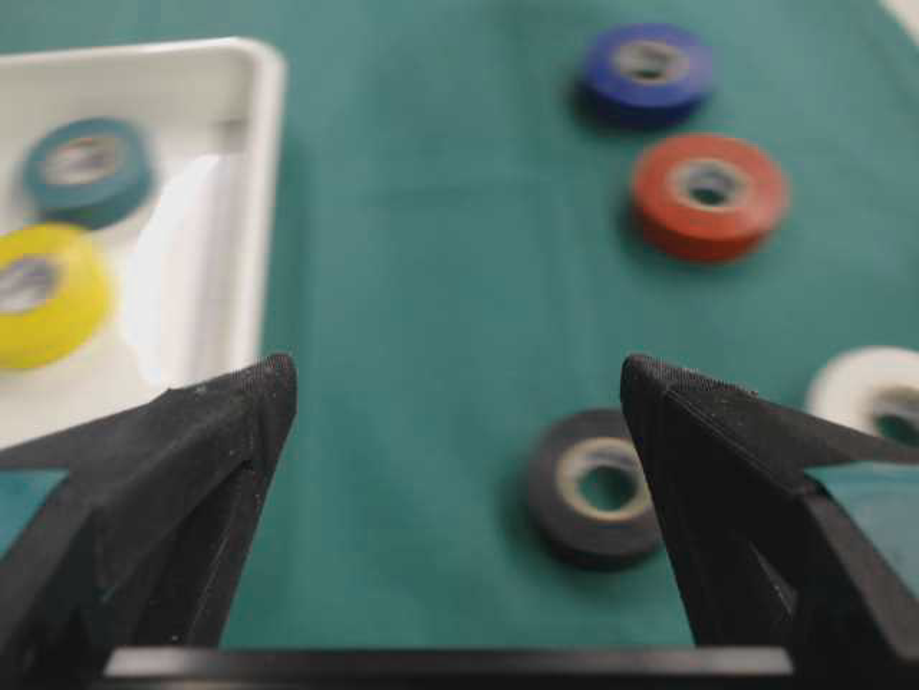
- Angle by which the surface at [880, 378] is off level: 1 degree
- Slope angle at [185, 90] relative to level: 73 degrees
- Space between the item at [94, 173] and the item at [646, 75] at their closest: 24.7 centimeters
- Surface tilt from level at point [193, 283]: 1 degree
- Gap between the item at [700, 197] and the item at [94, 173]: 25.9 centimeters
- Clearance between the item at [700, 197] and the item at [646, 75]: 2.7 centimeters
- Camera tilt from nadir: 35 degrees
